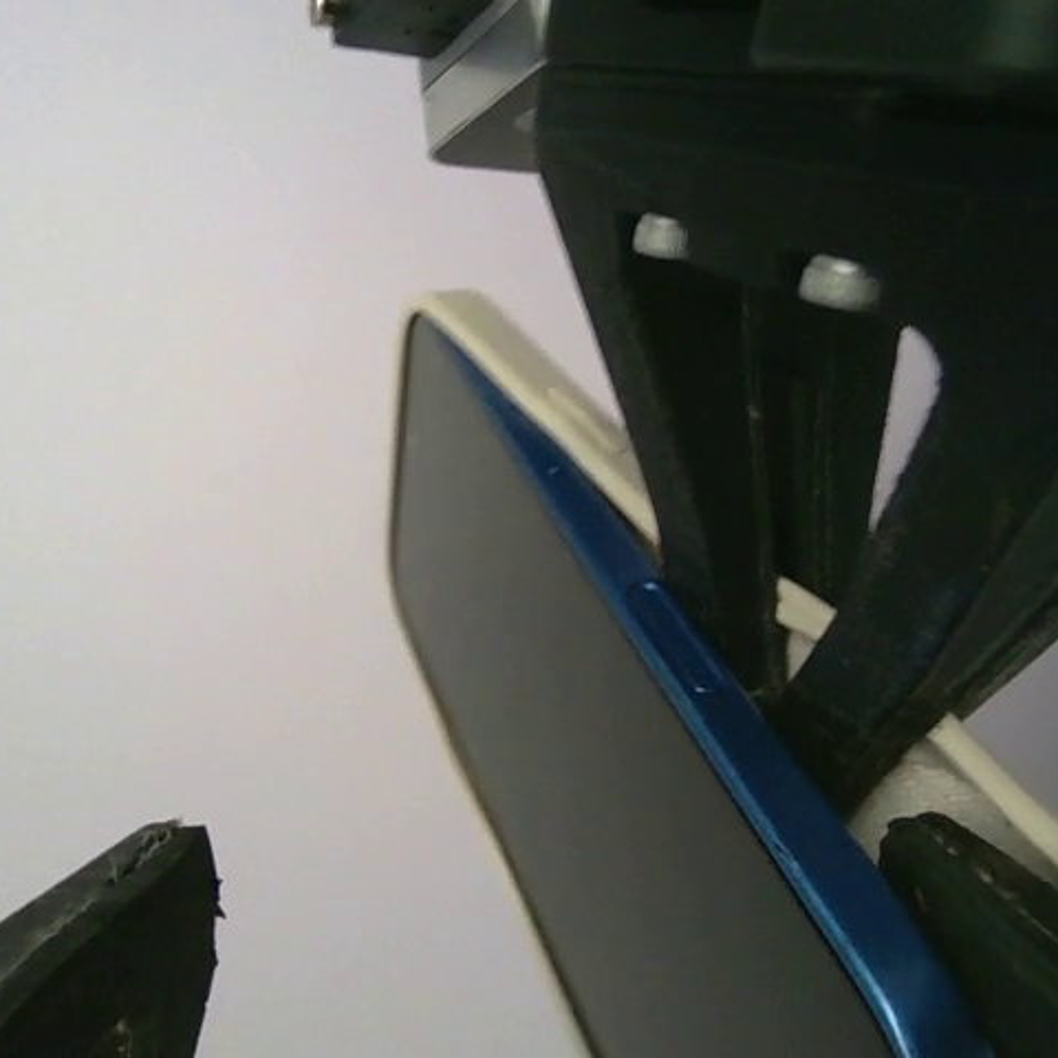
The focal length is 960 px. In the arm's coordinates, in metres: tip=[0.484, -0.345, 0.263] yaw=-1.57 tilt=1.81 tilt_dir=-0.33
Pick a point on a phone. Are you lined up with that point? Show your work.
Phone: pixel (556, 750)
Where the gripper would land, going straight down: (726, 1003)
Error right in the image: about 0.002 m
Error up in the image: about 0.041 m
Image right, in the arm's axes = (cos(yaw), sin(yaw)) = (cos(-1.57), sin(-1.57)) = (0.001, -1.000)
Image up, in the arm's axes = (-sin(yaw), cos(yaw)) = (1.000, 0.001)
Move = error right * image right + error up * image up = 0.002 * (0.001, -1.000) + 0.041 * (1.000, 0.001) = (0.041, -0.002) m
Target = tip + move = (0.484, -0.345) + (0.041, -0.002) = (0.525, -0.347) m
Distance to move = sqrt(0.041^2 + (-0.002)^2) = 0.041 m
Lined up (within 0.02 m)? 0.041 >= 0.02, so no
